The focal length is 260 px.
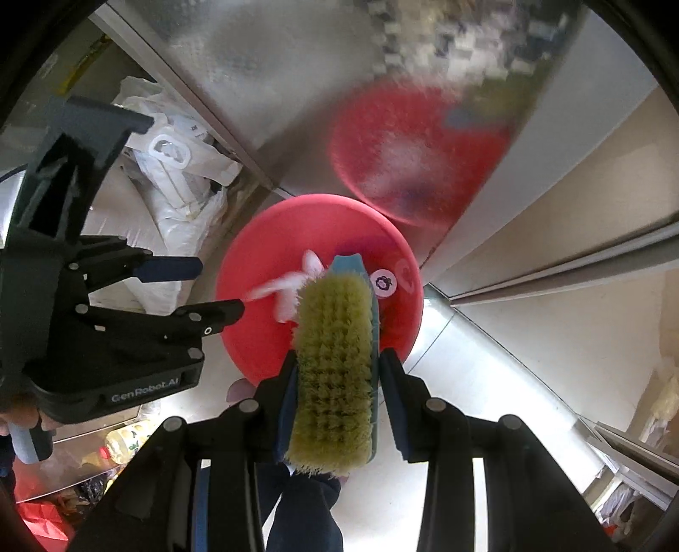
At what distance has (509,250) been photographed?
0.133m

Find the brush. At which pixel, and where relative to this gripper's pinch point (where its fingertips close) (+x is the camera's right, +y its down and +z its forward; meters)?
(335, 374), offset (-0.003, -0.004, -0.032)

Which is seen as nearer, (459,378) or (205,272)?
(459,378)

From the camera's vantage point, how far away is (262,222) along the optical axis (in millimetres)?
255

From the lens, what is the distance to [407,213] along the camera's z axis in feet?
0.651

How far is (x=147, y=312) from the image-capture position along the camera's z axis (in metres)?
0.391

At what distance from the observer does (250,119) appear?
0.672ft

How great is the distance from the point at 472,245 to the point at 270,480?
48.7 cm

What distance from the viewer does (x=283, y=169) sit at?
1.022ft

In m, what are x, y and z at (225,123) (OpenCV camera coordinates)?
(-0.142, -0.203, 0.248)

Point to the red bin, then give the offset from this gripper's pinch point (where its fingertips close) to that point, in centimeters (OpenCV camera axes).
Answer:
(254, 331), offset (-10.6, 1.4, 16.9)

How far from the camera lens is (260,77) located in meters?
0.124

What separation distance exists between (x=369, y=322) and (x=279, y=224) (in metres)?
0.202

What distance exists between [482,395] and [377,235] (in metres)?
0.397

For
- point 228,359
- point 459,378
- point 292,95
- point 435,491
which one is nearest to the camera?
point 435,491

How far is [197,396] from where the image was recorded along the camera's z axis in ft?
1.723

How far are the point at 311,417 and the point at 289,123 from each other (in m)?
0.203

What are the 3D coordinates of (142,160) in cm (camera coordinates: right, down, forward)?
(-31.7, -20.6, 28.5)

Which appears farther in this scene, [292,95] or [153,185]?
[153,185]
